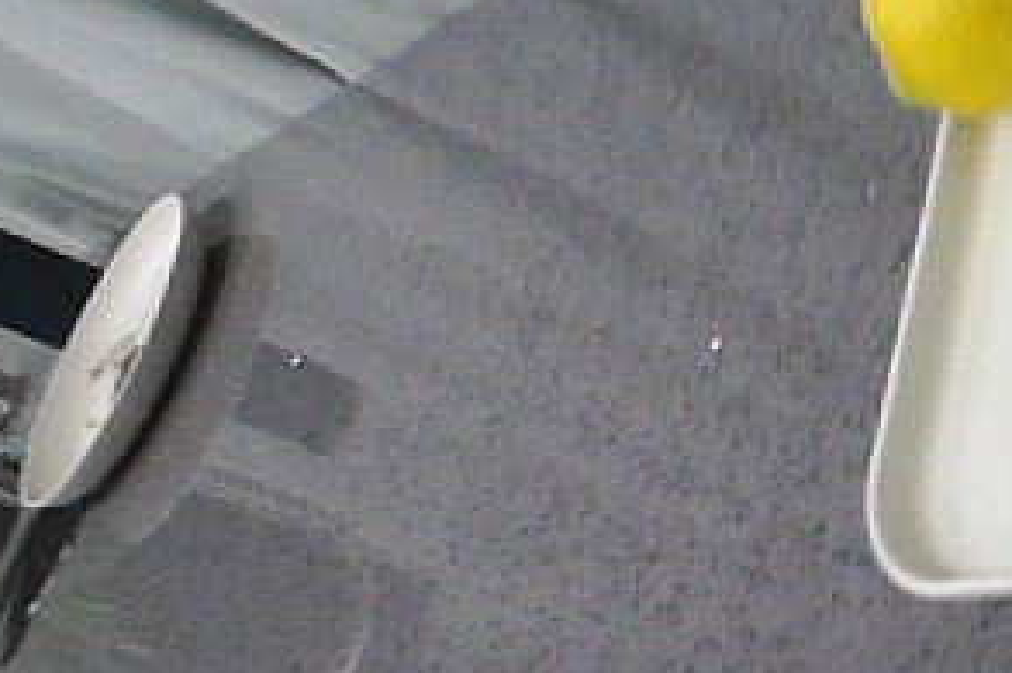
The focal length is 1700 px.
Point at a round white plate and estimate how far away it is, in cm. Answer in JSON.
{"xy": [136, 277], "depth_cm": 109.2}
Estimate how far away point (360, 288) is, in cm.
74.4
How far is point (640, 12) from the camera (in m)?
0.613
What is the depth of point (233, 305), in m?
0.923
